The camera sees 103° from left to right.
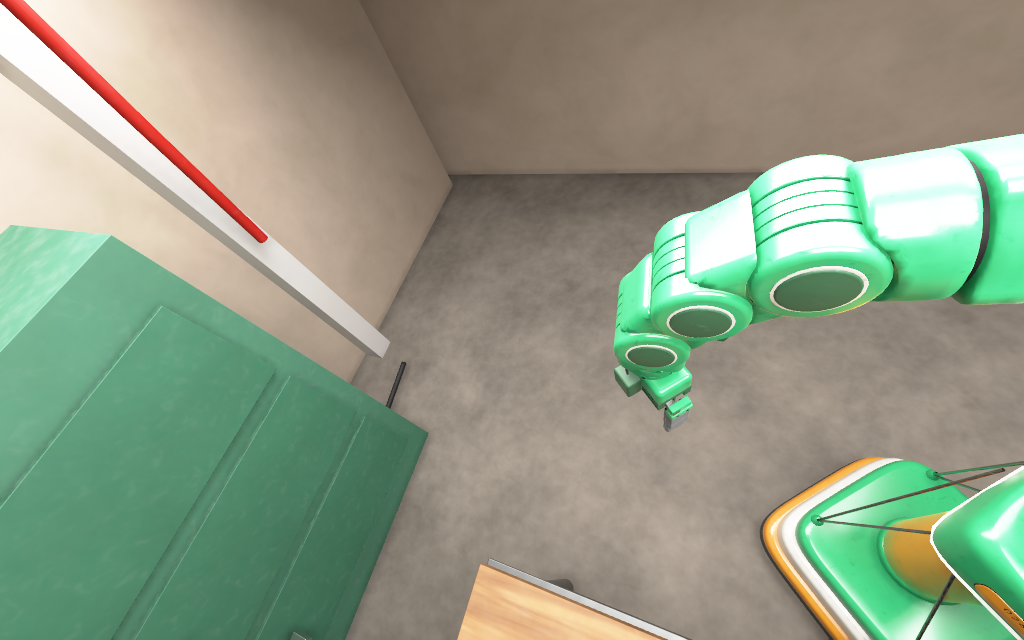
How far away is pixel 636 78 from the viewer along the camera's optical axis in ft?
6.18

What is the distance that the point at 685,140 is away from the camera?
6.795ft

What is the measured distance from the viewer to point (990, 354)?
4.657 ft

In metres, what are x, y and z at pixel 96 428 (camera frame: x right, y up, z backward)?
(-0.793, -0.207, -0.775)

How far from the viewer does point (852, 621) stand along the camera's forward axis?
1.02m

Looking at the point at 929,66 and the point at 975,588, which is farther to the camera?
the point at 929,66

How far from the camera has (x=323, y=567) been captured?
53.64 inches

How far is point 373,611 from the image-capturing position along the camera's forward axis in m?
1.55

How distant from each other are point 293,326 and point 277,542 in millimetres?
906

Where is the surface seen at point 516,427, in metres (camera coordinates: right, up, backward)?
(0.020, -0.467, -1.765)

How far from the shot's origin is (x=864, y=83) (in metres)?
1.63

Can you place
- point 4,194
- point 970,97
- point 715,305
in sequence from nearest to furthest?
point 715,305 < point 4,194 < point 970,97

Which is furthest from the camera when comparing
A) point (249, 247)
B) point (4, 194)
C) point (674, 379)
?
point (249, 247)

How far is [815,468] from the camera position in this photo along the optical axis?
139.3 cm

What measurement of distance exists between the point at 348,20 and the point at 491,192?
112.1cm

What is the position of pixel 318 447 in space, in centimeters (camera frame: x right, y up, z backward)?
(-60.7, -40.0, -127.4)

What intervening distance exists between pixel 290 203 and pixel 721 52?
6.235ft

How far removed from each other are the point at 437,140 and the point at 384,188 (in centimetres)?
64.3

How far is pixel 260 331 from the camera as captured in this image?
1059 mm

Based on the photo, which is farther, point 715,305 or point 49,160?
point 49,160

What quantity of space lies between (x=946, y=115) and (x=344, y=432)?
2.62 m

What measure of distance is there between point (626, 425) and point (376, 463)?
3.245 feet

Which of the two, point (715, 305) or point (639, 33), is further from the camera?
point (639, 33)
